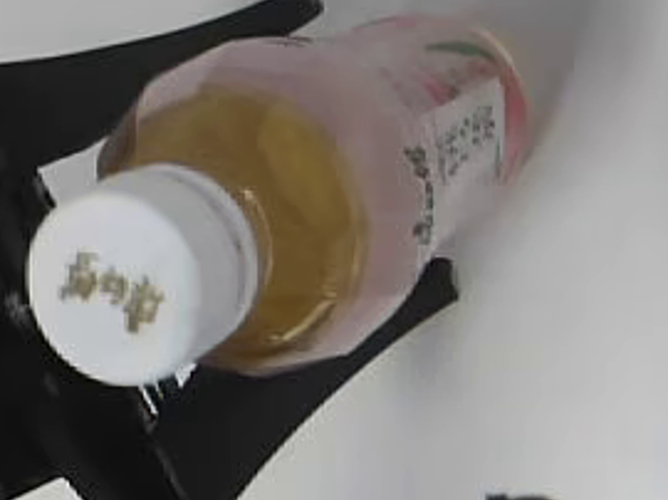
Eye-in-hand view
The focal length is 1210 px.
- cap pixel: (117, 271)
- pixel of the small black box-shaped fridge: no small black box-shaped fridge in this image
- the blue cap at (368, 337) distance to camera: not visible
